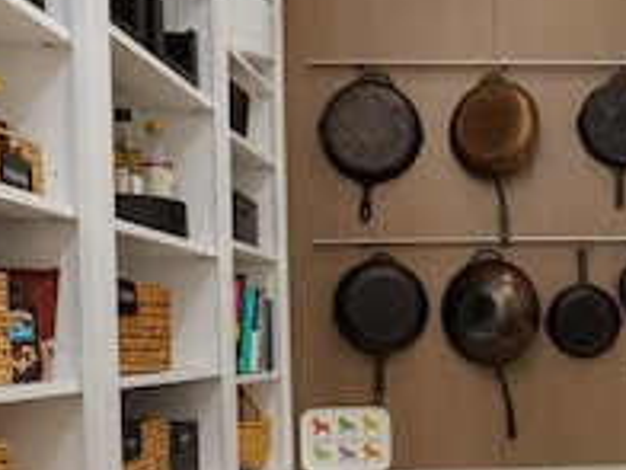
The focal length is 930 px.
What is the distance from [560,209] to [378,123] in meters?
0.58

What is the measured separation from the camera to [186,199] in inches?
88.4

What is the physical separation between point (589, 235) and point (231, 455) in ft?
3.96

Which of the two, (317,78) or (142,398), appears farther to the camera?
(317,78)

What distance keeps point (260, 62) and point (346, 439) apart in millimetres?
1074

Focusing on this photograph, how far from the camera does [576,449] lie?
2659mm

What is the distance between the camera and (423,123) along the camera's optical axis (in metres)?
2.85

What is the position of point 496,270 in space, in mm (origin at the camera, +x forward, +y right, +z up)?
(2713, 528, -97)

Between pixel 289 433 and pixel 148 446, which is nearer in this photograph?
pixel 148 446

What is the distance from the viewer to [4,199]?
1.43 m

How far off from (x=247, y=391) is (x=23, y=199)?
4.38ft

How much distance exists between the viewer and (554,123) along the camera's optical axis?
2779 mm

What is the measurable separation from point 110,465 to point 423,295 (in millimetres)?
1336

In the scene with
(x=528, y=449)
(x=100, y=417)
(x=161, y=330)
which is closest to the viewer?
(x=100, y=417)

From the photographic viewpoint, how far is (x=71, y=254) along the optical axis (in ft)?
5.28

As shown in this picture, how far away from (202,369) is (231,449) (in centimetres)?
24

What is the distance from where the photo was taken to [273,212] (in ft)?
9.11

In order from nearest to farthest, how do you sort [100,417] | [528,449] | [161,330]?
[100,417]
[161,330]
[528,449]

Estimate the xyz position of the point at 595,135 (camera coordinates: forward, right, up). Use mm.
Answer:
(2713, 825, 303)

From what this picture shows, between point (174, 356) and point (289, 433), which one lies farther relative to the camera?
point (289, 433)

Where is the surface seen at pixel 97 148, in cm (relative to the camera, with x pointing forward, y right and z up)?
(165, -31, 13)

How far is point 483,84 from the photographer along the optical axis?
2.80m

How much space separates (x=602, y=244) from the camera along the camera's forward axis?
106 inches
